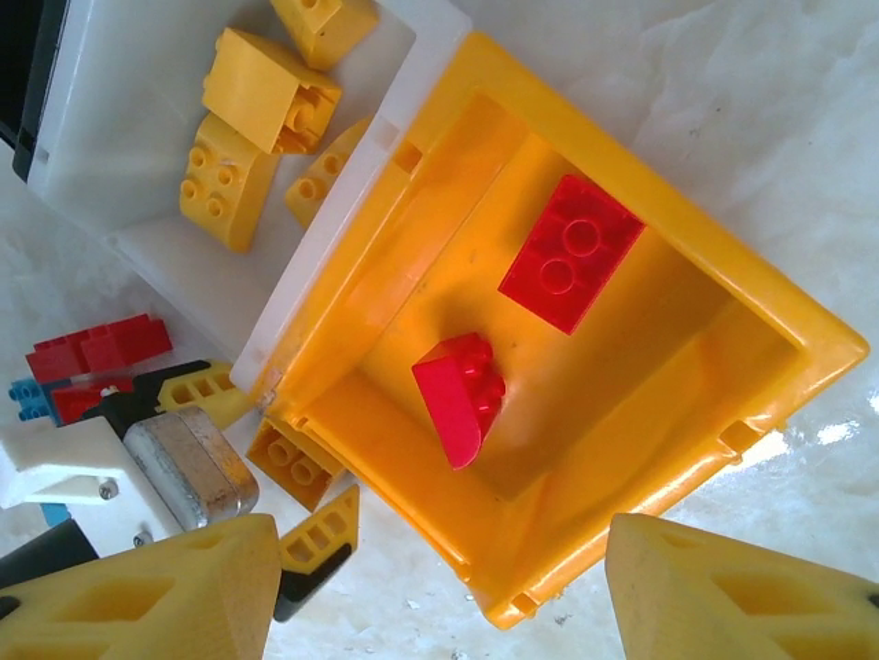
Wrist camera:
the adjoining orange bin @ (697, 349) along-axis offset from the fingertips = 0.103 metres
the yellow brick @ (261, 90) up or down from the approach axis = up
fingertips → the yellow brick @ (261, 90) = 0.184 metres
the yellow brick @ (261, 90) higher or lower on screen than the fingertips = higher
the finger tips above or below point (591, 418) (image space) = below
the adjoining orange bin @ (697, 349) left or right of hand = right
